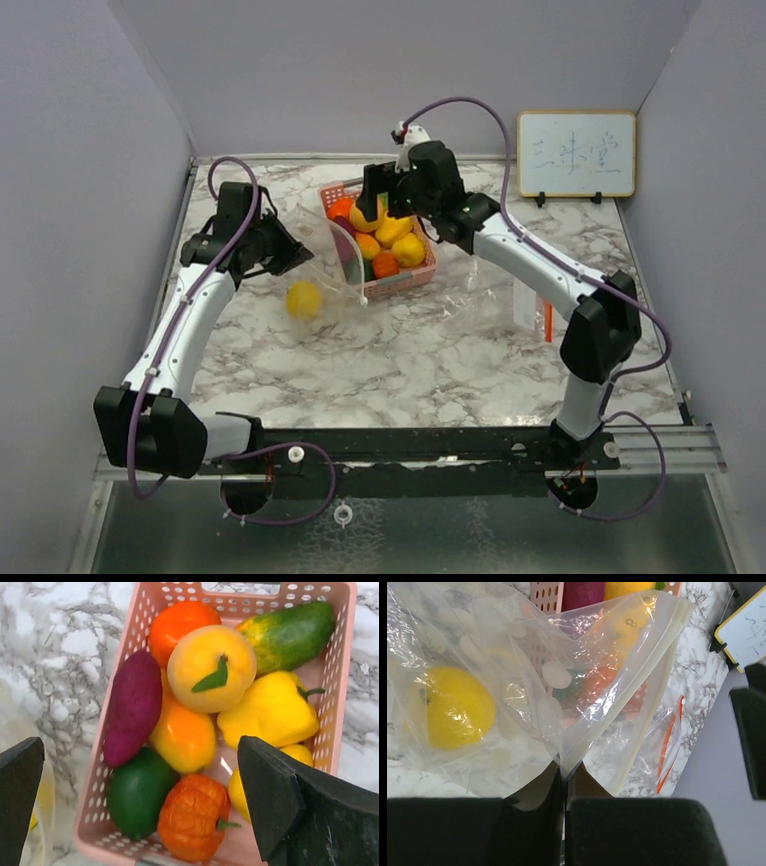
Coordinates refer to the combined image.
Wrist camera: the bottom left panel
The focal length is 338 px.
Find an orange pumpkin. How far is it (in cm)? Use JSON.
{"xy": [192, 817], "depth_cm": 29.1}
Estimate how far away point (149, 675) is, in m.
0.314
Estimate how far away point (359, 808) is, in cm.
6.8
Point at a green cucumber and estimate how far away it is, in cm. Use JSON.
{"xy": [289, 636], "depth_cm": 32.0}
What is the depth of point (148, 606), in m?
0.379
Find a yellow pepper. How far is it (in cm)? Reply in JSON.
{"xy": [269, 709], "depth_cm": 30.0}
